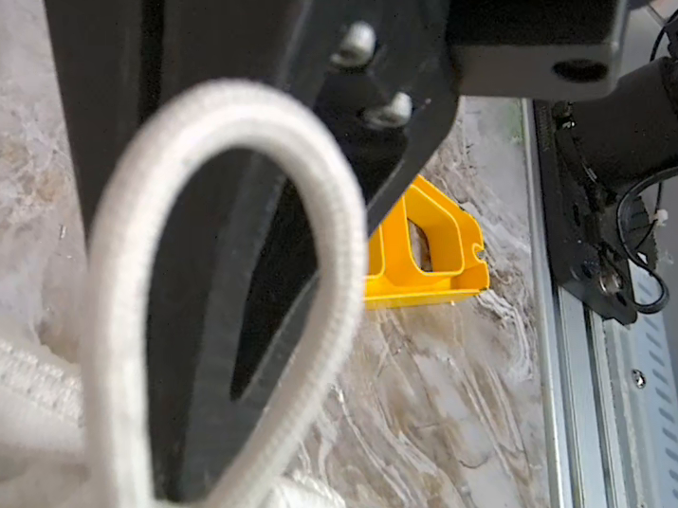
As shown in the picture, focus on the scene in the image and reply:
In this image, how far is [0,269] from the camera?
159 mm

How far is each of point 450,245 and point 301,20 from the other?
241 millimetres

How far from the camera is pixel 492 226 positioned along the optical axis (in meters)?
0.366

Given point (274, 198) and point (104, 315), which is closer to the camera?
point (104, 315)

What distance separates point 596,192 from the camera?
0.441m

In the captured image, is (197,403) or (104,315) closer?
(104,315)

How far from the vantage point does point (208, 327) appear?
0.078 m

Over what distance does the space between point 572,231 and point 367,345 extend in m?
0.193

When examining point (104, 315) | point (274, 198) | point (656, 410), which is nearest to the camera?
point (104, 315)

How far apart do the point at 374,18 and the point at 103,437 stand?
0.058 meters

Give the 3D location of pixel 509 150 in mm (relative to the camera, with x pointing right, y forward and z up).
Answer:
(93, 410, 58)

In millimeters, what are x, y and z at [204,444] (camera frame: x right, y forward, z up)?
(-18, 84, -23)

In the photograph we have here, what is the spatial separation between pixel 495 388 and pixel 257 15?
27.1 centimetres

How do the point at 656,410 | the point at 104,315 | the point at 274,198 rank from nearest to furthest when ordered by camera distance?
the point at 104,315, the point at 274,198, the point at 656,410

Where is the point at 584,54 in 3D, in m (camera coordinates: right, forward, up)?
(0.034, 0.106, 0.028)

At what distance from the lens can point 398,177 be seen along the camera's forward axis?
0.114 meters

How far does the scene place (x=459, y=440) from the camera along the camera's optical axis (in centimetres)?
28.8

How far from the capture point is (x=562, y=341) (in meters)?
0.383

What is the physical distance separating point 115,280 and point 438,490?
0.774 ft

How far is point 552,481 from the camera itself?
0.330 meters

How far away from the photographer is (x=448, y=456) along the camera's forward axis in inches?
11.01
